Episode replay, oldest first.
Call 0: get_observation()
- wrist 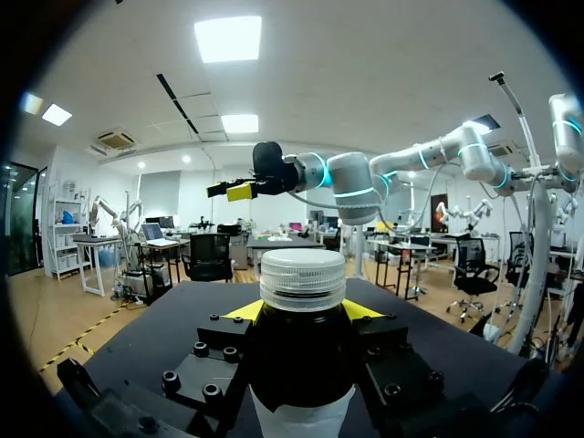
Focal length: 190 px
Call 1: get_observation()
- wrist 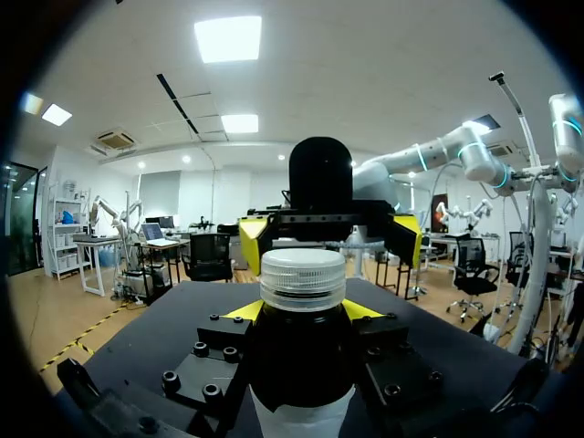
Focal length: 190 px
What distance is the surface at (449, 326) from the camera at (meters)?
Roughly 0.29 m.
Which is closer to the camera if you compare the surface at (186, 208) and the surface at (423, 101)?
The surface at (423, 101) is closer.
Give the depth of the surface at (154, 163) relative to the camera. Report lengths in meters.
Around 2.35 m.
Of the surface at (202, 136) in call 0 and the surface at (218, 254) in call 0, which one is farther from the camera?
I think the surface at (202, 136) in call 0.
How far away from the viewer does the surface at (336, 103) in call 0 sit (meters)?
I'd say 1.58 m.
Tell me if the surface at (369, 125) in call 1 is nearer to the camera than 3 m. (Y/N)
Y
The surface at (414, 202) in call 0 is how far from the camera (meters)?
3.94 m, roughly.
